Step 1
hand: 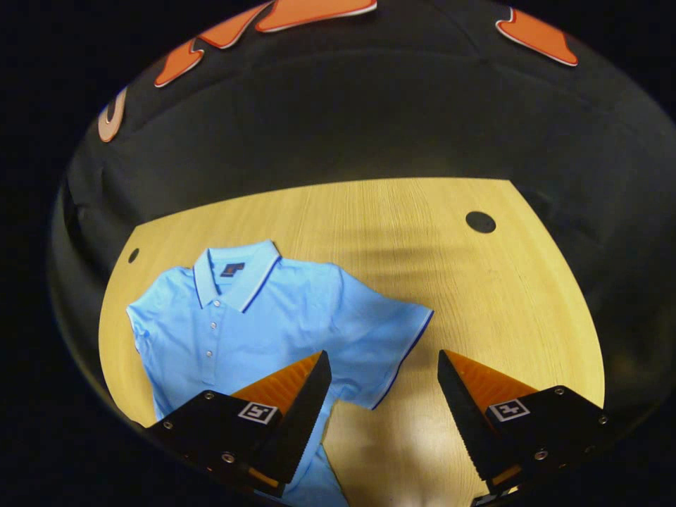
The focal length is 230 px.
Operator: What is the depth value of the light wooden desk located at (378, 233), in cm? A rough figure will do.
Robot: 33
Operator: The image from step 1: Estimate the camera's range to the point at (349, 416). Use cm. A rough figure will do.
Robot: 17
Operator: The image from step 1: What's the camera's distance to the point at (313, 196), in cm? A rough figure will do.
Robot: 42
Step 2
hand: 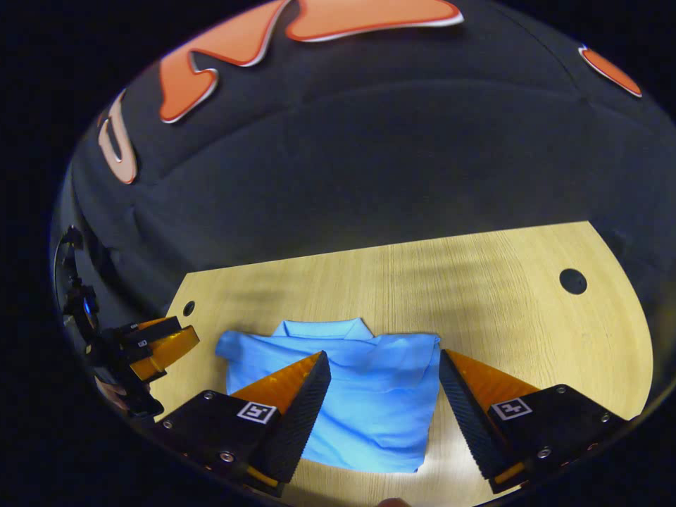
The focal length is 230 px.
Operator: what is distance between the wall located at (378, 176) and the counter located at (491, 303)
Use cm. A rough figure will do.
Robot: 24
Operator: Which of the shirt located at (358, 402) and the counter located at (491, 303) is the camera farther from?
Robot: counter
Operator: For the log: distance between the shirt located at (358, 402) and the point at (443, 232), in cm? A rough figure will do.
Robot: 31
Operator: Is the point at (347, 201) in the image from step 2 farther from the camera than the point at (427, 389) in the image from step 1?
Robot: yes
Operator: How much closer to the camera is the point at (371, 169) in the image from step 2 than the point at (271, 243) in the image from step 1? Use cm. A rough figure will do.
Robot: 9
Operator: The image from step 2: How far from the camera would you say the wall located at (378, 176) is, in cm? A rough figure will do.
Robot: 25
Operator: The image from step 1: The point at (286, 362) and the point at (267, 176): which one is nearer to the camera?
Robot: point at (286, 362)
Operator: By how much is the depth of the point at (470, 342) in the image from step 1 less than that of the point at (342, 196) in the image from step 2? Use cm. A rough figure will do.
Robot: 9
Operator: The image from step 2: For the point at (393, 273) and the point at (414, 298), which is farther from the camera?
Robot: point at (393, 273)
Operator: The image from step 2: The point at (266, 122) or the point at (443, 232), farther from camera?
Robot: point at (443, 232)
